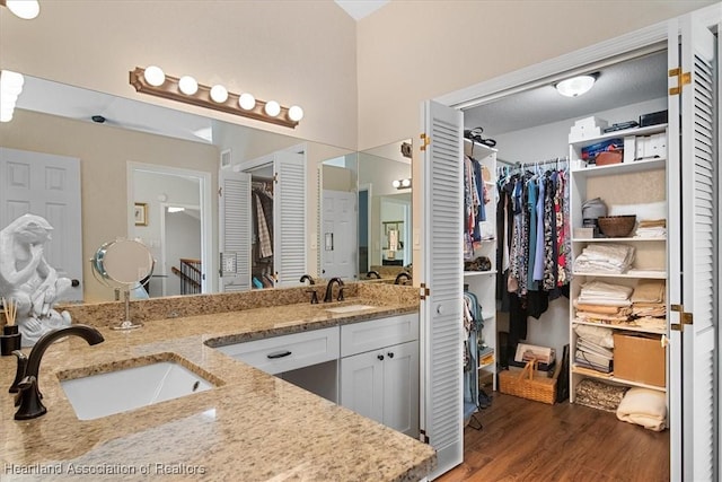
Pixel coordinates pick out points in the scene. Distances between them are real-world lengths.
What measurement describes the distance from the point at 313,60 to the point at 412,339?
1.90 metres

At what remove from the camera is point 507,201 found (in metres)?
3.46

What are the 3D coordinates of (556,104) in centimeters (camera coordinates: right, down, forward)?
(157, -110, 318)

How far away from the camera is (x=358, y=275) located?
9.32 feet

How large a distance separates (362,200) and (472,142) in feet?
3.18

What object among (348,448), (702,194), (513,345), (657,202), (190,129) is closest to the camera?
(348,448)

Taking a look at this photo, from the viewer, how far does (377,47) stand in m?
2.77

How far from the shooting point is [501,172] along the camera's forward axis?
3719mm

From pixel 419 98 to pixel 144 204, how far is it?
171 centimetres

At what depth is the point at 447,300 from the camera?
2209 millimetres

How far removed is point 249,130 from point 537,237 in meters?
2.39

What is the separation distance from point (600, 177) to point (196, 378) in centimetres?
338

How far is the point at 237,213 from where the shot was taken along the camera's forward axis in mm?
2271

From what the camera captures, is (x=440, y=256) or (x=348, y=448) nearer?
(x=348, y=448)

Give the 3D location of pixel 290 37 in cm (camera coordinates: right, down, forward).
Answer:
(-44, -128, 248)

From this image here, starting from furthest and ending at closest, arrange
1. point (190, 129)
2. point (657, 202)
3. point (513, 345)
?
1. point (513, 345)
2. point (657, 202)
3. point (190, 129)

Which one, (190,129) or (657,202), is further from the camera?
(657,202)

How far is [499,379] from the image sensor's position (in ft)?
11.2

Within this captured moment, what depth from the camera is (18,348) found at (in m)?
1.33

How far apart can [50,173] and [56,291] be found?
0.51 metres

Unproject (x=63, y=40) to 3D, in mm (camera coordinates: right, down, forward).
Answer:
(-1262, -853, 1680)

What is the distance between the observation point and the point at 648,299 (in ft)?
9.47

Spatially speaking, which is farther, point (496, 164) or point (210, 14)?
point (496, 164)
